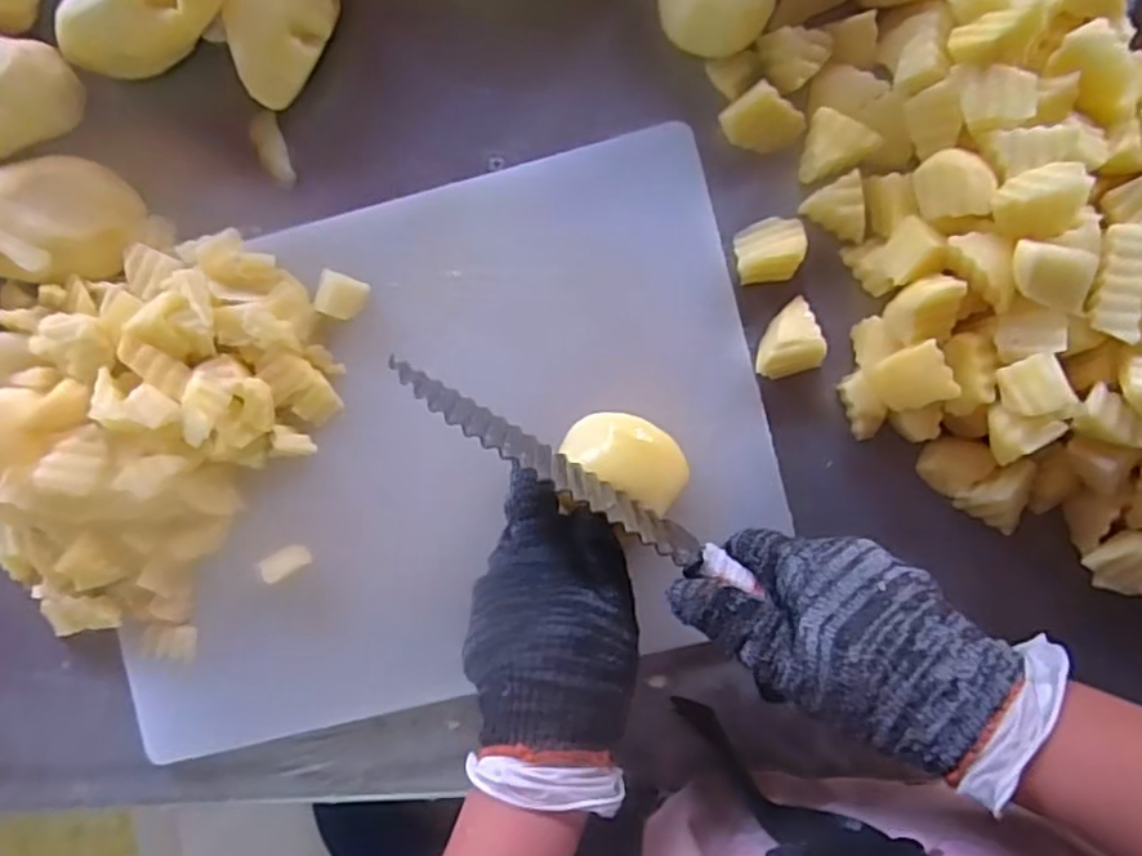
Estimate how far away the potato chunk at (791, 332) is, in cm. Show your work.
Edges: (796, 296), (796, 374)
Real span ≈ 3.8 cm
Span in pixels = 374 − 296 = 78 px
Focal length ≈ 770 px
Distance from the camera = focal length × real span ÷ span in pixels = 770 × 3.8 ÷ 78 = 37.5 cm
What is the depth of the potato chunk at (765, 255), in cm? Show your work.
Edges: (732, 249), (807, 249)
Real span ≈ 3.7 cm
Span in pixels = 807 − 732 = 75 px
Distance from the camera = focal length × real span ÷ span in pixels = 770 × 3.7 ÷ 75 = 38.0 cm
